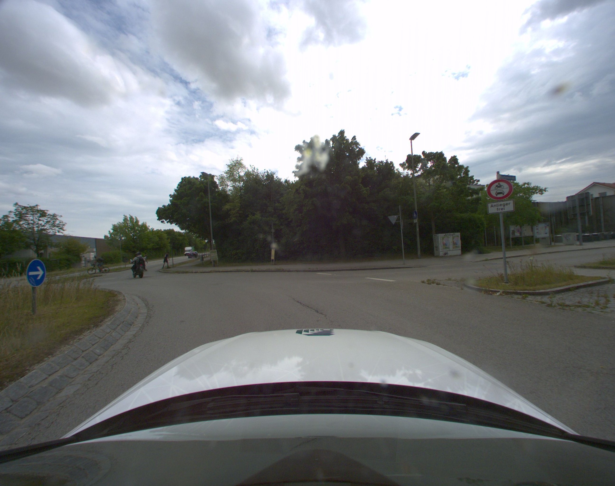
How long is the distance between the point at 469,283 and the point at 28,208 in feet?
166

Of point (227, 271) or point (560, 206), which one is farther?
point (560, 206)

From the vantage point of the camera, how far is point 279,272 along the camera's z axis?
43.3 ft

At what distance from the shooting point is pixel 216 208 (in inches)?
926

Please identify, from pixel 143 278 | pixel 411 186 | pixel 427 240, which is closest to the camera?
pixel 143 278

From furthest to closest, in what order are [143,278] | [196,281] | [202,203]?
[202,203] > [143,278] > [196,281]

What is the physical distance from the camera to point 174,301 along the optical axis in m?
6.85

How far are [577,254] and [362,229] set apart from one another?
12734 millimetres

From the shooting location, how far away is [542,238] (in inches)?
900

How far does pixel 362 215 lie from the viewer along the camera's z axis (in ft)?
65.0

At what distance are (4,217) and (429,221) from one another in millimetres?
48017

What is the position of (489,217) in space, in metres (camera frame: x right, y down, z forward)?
(15.89, -2.12, 20.60)

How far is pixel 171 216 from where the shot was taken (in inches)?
864

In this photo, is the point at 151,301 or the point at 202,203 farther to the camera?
the point at 202,203

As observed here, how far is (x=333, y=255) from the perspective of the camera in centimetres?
1783

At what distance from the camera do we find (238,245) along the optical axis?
77.8 ft

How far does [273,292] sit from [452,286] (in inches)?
214

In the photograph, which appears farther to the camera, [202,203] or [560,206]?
[560,206]

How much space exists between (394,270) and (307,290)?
5943 millimetres

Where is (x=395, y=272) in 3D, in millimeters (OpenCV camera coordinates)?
(3939, 1415, 10779)

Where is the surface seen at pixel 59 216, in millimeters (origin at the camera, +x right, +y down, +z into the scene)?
(-37766, -3752, 34385)

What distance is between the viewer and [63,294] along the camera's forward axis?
681 centimetres

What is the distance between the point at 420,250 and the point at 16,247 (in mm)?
46163
